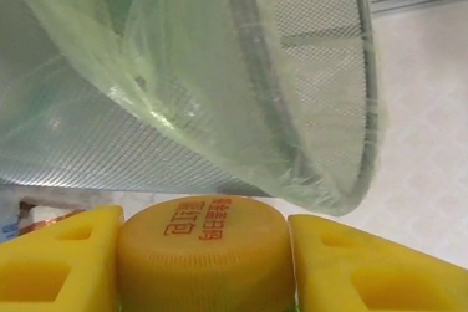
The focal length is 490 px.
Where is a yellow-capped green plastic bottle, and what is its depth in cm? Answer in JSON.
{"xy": [207, 285], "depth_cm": 7.3}
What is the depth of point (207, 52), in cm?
18.4
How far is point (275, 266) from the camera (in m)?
0.077
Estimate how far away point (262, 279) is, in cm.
7.5
